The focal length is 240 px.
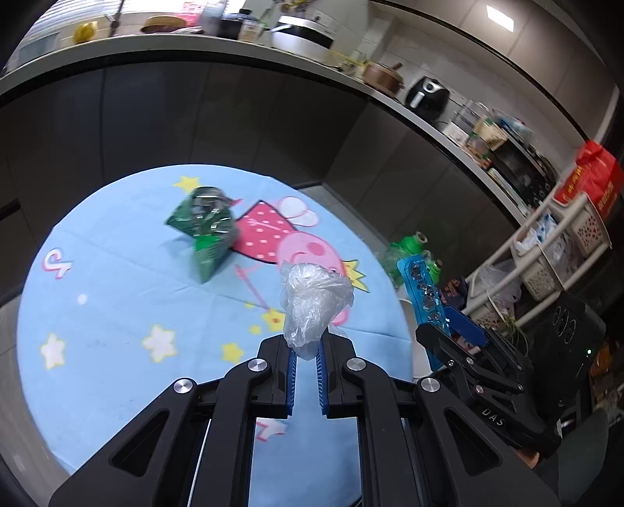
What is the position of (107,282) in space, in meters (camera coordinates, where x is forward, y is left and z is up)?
(0.205, 0.230, -0.023)

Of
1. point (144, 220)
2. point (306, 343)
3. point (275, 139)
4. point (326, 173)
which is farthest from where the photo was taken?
point (326, 173)

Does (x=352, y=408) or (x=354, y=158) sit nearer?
(x=352, y=408)

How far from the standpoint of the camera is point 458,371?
4.94 inches

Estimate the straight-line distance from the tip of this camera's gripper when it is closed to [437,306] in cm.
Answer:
12.2

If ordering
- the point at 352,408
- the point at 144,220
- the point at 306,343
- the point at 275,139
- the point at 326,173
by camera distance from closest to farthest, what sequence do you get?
1. the point at 352,408
2. the point at 306,343
3. the point at 144,220
4. the point at 275,139
5. the point at 326,173

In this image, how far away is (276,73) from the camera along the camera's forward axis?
2.282 ft

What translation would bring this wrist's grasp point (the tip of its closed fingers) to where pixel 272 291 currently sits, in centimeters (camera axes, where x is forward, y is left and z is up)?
(16.7, 4.3, -0.1)

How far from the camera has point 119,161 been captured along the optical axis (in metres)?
0.539

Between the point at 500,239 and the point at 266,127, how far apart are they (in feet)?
4.343

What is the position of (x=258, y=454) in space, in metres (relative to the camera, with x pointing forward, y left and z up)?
(0.170, 0.046, -0.183)

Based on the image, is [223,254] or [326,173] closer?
[223,254]

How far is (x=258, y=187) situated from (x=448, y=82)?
6.040 ft

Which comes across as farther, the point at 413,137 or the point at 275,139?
the point at 413,137

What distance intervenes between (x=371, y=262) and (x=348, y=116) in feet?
3.891

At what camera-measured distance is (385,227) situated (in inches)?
58.60

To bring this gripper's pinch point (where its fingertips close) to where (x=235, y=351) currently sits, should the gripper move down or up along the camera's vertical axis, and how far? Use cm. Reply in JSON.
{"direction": "down", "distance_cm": 5.8}

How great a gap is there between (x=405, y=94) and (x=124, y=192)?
68.14 inches

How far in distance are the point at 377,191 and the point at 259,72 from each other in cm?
101.8

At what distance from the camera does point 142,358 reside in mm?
182

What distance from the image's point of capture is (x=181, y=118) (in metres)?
0.602

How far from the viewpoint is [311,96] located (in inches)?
36.05

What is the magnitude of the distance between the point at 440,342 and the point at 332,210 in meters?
1.450

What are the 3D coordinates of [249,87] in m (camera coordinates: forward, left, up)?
(0.680, 0.206, 0.632)

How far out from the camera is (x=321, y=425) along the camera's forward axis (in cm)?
21.2

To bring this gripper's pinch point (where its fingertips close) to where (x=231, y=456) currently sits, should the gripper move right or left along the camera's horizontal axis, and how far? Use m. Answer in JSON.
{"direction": "left", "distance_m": 0.017}

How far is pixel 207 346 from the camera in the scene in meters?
0.222
